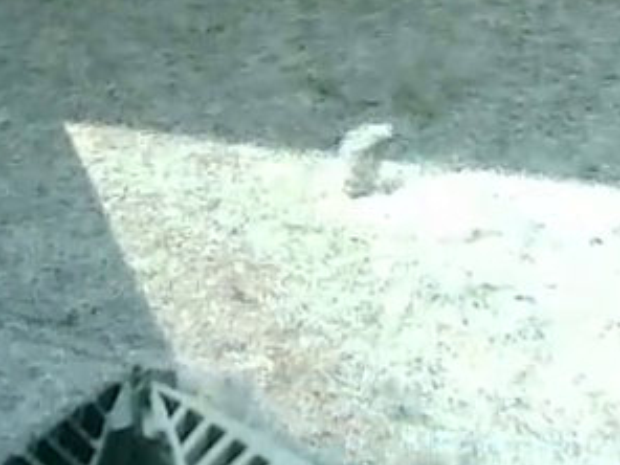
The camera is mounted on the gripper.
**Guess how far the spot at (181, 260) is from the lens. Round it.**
The spot at (181, 260) sits about 26 centimeters away.

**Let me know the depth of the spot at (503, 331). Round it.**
About 25 centimeters.

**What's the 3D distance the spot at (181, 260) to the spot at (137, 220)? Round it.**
Roughly 2 centimeters in a straight line.

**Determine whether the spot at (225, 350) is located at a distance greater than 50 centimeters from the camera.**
No

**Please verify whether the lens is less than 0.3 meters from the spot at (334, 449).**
Yes

